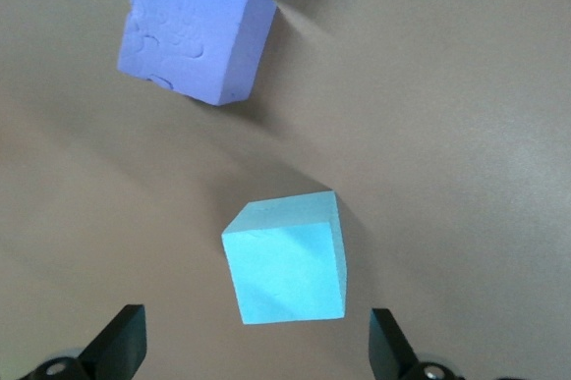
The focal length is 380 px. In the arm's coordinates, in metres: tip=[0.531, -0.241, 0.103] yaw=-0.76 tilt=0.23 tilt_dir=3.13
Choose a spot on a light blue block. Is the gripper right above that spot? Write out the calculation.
Light blue block: at (284, 248)
Going straight down, the gripper lands at: (278, 274)
Offset right in the image ~ 0.004 m
Offset up in the image ~ 0.016 m
Image right, in the arm's axes = (cos(yaw), sin(yaw)) = (cos(-0.76), sin(-0.76)) = (0.725, -0.689)
Image up, in the arm's axes = (-sin(yaw), cos(yaw)) = (0.689, 0.725)
Move = offset right * image right + offset up * image up = 0.004 * (0.725, -0.689) + 0.016 * (0.689, 0.725) = (0.014, 0.009) m
Target = tip + move = (0.531, -0.241) + (0.014, 0.009) = (0.545, -0.232) m
Length of the move = sqrt(0.014**2 + 0.009**2) = 0.017 m
Lined up (within 0.02 m)? 0.017 < 0.02, so yes
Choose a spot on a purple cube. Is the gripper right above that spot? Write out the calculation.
Purple cube: at (199, 22)
Going straight down, the gripper lands at: (278, 274)
Offset right in the image ~ -0.036 m
Offset up in the image ~ 0.133 m
Image right, in the arm's axes = (cos(yaw), sin(yaw)) = (cos(-0.76), sin(-0.76)) = (0.725, -0.689)
Image up, in the arm's axes = (-sin(yaw), cos(yaw)) = (0.689, 0.725)
Move = offset right * image right + offset up * image up = -0.036 * (0.725, -0.689) + 0.133 * (0.689, 0.725) = (0.066, 0.121) m
Target = tip + move = (0.531, -0.241) + (0.066, 0.121) = (0.597, -0.120) m
Length of the move = sqrt(0.066**2 + 0.121**2) = 0.138 m
Lined up (within 0.02 m)? 0.138 >= 0.02, so no
